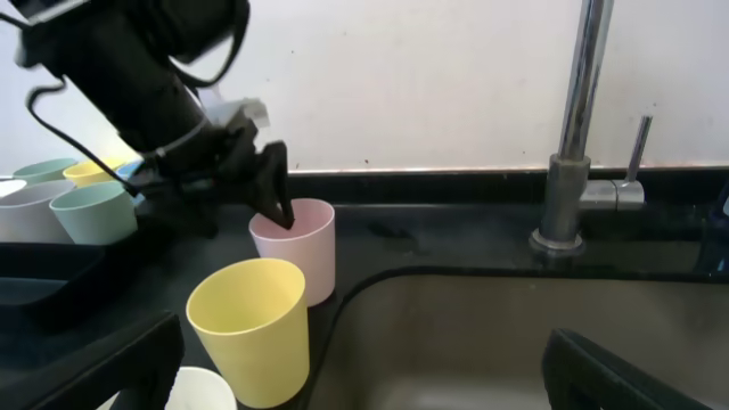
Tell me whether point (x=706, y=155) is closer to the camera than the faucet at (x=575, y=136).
No
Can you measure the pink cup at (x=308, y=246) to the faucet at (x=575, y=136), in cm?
Approximately 26.2 cm
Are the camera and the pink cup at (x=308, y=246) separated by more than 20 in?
No
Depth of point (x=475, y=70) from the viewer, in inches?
Approximately 16.5 in
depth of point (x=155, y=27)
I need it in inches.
Approximately 9.3 in
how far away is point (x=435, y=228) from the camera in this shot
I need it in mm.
Approximately 437 mm
